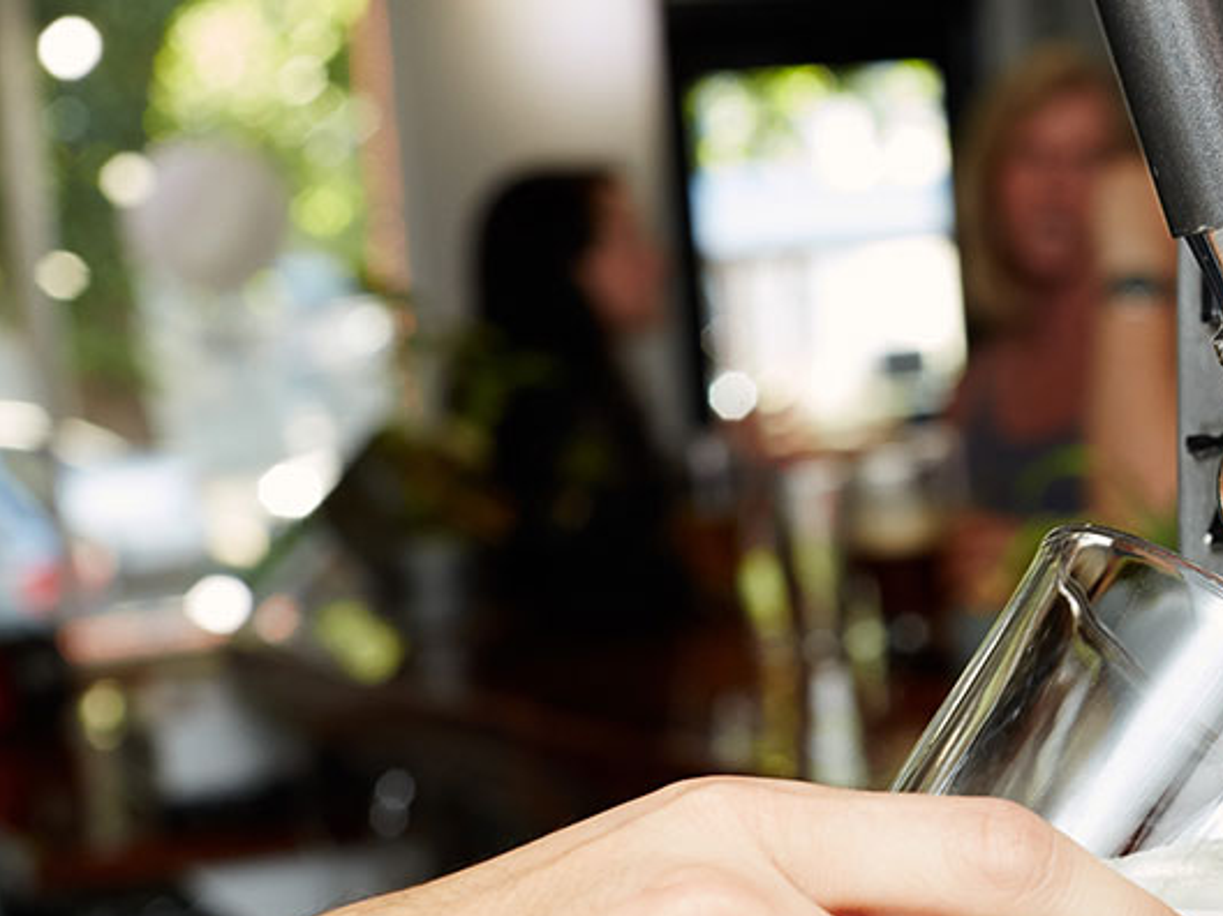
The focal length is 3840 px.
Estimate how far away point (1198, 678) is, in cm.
57.9
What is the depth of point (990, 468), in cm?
362.2
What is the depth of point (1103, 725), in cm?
58.6
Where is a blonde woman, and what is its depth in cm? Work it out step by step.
Position in the image: (1057, 322)
Endpoints: (997, 604), (1062, 45)
Size in pixels = sqrt((1062 - 997)^2 + (604 - 45)^2) = 563 px
True size ≈ 49.7 cm
Depth = focal length * true size / size in pixels = 3840 * 49.7 / 563 = 339.0 cm
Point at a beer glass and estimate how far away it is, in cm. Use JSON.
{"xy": [1203, 833], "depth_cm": 58.6}
